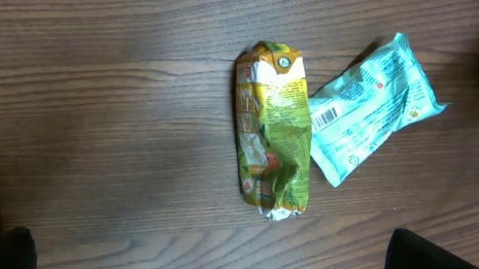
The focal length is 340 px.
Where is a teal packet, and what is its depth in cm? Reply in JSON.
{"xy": [379, 98], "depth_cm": 29.6}
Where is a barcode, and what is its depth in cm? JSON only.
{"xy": [326, 118], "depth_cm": 29.4}
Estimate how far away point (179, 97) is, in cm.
29.8
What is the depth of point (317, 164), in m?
0.32
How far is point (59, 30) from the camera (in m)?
0.28
